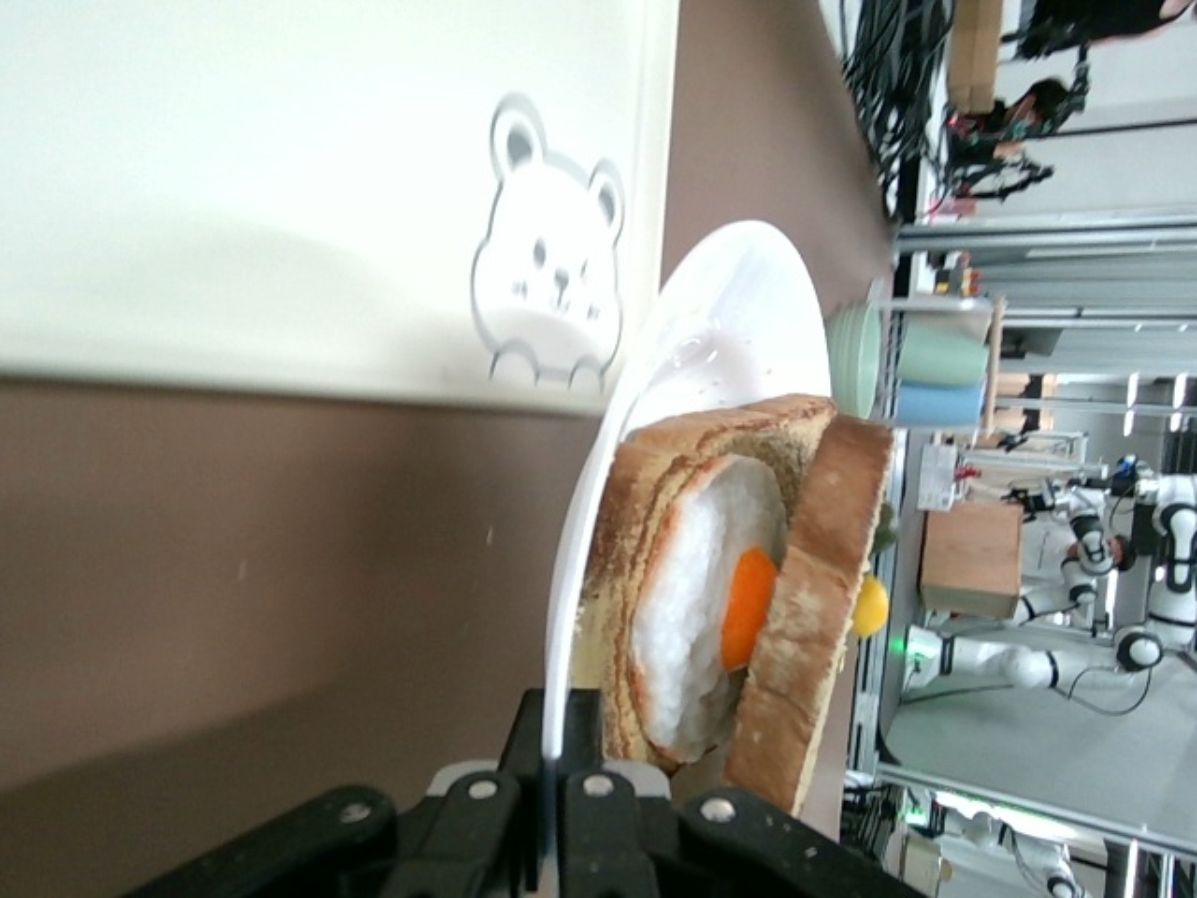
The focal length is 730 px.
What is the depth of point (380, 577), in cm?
22.1
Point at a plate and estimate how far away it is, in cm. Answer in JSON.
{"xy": [734, 328], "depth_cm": 22.4}
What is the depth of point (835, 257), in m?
0.801
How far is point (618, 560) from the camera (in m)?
0.170
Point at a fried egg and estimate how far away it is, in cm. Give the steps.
Pixel: (721, 543)
Endpoints: (658, 747), (748, 459)
Apparent size = sqrt((748 - 658)^2 + (747 - 459)^2) = 302 px
Physical size ≈ 7.9 cm
Distance = focal length * physical size / apparent size = 730 * 7.9 / 302 = 19.1 cm
